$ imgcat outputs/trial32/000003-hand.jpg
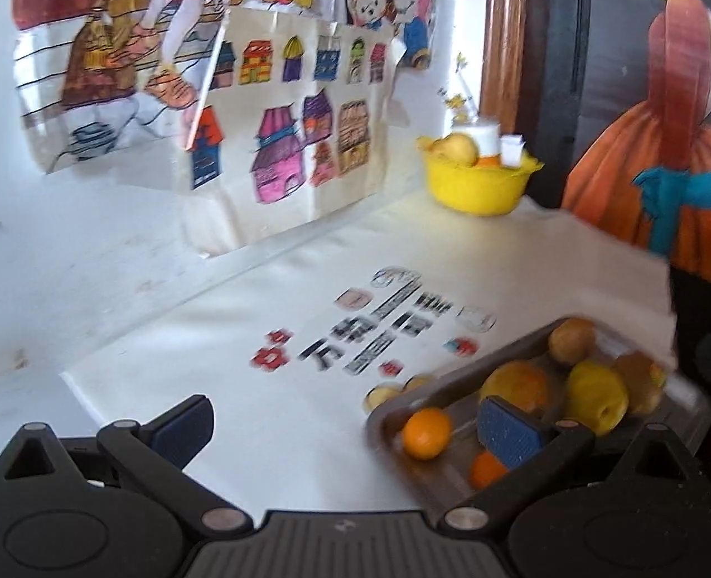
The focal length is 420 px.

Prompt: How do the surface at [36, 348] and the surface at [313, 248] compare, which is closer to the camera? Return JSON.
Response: {"answer": "surface at [36, 348]"}

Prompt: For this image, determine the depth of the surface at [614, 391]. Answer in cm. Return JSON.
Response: {"answer_cm": 26.6}

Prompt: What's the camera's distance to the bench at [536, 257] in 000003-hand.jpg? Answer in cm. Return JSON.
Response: {"answer_cm": 55.8}

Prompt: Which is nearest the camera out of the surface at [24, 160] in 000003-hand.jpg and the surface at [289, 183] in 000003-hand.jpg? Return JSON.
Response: {"answer": "surface at [24, 160] in 000003-hand.jpg"}

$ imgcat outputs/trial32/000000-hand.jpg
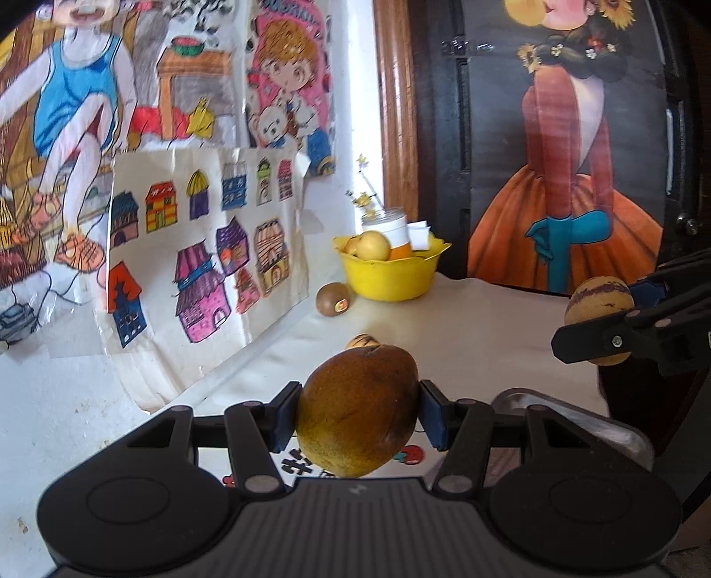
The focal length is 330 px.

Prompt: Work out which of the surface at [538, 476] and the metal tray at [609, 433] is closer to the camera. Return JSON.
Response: {"answer": "surface at [538, 476]"}

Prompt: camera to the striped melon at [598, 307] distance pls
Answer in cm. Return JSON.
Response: {"answer_cm": 13.0}

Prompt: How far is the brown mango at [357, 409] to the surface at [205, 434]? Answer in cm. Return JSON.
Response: {"answer_cm": 5.5}

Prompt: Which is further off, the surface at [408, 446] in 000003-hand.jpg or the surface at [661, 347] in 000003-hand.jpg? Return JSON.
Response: {"answer": "surface at [661, 347] in 000003-hand.jpg"}

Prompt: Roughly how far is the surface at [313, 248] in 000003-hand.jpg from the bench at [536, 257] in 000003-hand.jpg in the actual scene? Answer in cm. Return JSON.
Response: {"answer_cm": 31.8}

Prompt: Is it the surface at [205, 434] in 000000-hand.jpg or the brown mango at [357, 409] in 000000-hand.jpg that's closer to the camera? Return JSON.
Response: {"answer": "surface at [205, 434] in 000000-hand.jpg"}

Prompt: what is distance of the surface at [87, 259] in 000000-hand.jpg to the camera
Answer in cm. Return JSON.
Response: {"answer_cm": 21.8}

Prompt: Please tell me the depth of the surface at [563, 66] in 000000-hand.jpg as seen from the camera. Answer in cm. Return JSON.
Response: {"answer_cm": 54.9}

